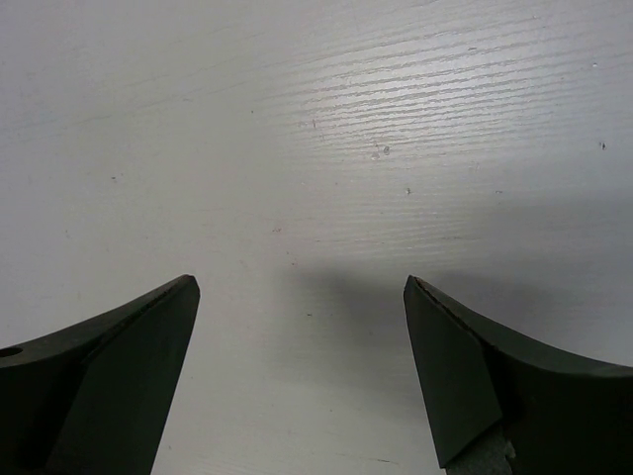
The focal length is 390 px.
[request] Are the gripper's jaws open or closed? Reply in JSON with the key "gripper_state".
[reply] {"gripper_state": "open"}
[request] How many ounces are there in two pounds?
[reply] 32 ounces
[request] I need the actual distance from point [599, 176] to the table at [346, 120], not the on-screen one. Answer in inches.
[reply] It comes to 4.5 inches.
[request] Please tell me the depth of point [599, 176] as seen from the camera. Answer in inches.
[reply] It's roughly 6.3 inches from the lens.
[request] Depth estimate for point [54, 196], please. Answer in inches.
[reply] Estimated at 11.4 inches.
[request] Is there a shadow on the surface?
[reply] Yes, there is.
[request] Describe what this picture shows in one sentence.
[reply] Two dark gripper fingers reach in from the bottom corners over a bare, pale grey surface with faint grain lines and a few small marks.
